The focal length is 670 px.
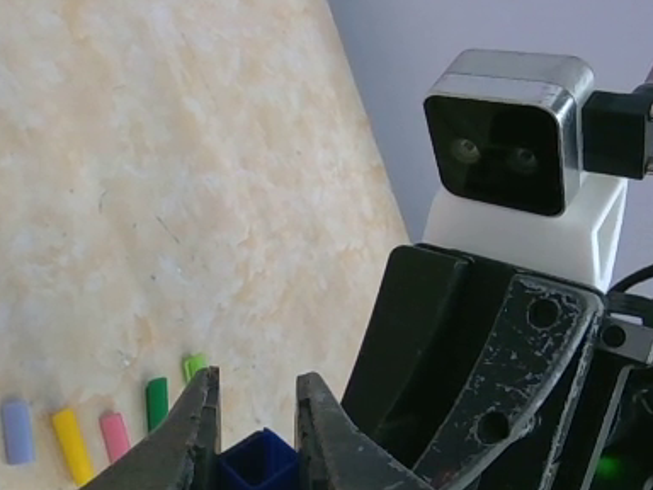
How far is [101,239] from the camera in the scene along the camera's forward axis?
15.56 inches

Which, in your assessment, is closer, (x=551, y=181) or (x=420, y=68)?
(x=551, y=181)

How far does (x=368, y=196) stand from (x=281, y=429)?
11.84 inches

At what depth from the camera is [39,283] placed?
0.35 meters

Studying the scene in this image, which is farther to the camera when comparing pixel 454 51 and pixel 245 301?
pixel 454 51

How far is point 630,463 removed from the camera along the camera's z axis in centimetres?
27.9

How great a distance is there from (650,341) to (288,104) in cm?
48.2

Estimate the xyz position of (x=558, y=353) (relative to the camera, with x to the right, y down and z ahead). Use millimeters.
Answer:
(59, 28, 174)

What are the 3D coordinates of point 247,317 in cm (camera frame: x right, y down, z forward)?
(-6.0, 5.4, 49.4)

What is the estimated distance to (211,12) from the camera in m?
0.56

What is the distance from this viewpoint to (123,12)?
0.47 m

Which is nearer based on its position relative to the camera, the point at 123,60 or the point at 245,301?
the point at 123,60

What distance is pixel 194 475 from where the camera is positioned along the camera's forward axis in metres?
0.10

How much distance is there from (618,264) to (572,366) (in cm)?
61.3

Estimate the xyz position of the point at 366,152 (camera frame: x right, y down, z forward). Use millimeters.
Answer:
(42, -99, 737)

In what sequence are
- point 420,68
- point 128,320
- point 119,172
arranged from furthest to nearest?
point 420,68, point 119,172, point 128,320

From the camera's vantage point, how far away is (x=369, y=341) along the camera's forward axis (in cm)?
19.8

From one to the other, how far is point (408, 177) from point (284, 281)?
0.31 m

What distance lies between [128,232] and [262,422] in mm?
171

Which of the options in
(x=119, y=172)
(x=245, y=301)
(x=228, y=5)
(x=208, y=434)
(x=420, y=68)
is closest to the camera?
(x=208, y=434)

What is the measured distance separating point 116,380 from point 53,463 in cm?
6.3

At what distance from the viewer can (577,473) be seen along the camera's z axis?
19.4 centimetres

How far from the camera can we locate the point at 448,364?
0.640ft
